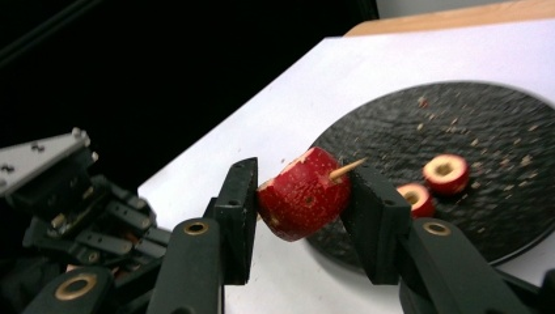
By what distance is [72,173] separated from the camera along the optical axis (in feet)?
0.690

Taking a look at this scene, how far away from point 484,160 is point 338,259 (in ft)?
0.428

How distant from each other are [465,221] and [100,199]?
10.63 inches

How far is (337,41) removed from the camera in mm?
586

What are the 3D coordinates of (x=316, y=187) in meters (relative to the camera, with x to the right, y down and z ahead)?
(0.011, 0.009, 0.083)

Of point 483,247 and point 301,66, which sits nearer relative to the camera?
point 483,247

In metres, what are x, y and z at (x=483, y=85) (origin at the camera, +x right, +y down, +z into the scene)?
(0.180, -0.062, 0.246)

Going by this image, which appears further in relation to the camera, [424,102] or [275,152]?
[275,152]

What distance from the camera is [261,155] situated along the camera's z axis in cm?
41.1

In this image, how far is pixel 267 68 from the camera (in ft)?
3.448

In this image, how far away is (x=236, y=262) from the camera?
0.227ft

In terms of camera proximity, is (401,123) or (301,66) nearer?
(401,123)

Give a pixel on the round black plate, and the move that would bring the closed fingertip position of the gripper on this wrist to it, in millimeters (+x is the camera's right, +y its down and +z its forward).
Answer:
[483,123], offset (158, -33, 116)

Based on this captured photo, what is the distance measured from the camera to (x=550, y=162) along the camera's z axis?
0.573 ft

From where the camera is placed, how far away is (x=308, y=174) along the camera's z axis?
84 mm

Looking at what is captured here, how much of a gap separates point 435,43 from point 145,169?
0.940 m

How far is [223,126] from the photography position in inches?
22.83

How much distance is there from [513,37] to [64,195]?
0.452 metres
